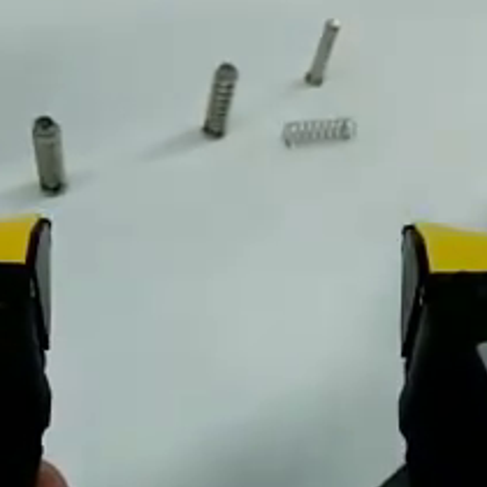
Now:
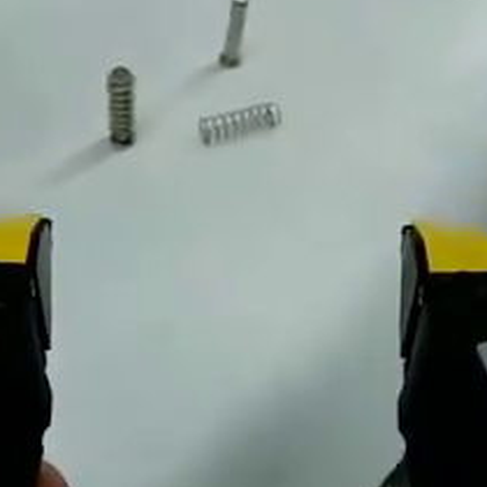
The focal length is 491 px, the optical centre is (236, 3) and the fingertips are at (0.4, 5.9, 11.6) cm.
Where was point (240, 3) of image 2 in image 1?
[333, 27]
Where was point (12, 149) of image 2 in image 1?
[112, 126]
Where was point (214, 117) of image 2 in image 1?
[298, 123]
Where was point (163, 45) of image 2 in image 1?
[257, 54]
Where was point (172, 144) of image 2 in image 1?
[258, 143]
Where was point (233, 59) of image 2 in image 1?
[317, 78]
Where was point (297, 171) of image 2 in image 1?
[365, 183]
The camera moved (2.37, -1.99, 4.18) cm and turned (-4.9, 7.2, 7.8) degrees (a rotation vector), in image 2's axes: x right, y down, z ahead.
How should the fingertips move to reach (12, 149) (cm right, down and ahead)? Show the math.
Match in image 1: (112, 126)
Lens distortion: too large to triangulate
Depth ≈ 27.0 cm
Right of the camera ≈ -13.7 cm
Down from the camera ≈ 9.0 cm
Offset = (right, down, depth) − fingertips = (-13.7, 9.0, 27.0) − (0.4, 5.9, 11.6) = (-14.1, 3.1, 15.4) cm
If I closed now, would that point be between the fingertips? no
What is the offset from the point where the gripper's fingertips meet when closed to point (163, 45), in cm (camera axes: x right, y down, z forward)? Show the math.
Match in image 1: (257, 54)
Lens distortion: small
Without the rotation = (257, 54) rotated by (4.9, -7.2, -7.8) degrees = (199, 13)
Shift in x = 199 − 163 = 36 px
Pixels from centre = 199 − 236 = -37 px
Depth = (focal length × move right − pixels from centre × move ahead) ÷ shift = (491 × 2.37 − (-37) × 4.18) ÷ 36 = (1163.67 − (-154.66)) ÷ 36 = 1318.33 ÷ 36 = 36.6 cm
Right of the camera = (x − centre x) × depth ÷ focal length = (163 − 236) × 36.6 ÷ 491 = -5.4 cm
Down from the camera = (y − centre y) × depth ÷ focal length = (45 − 3) × 36.6 ÷ 491 = 3.1 cm
Offset = (right, down, depth) − fingertips = (-5.4, 3.1, 36.6) − (0.4, 5.9, 11.6) = (-5.8, -2.8, 25.0) cm
If I closed now, would that point be between the fingertips? no
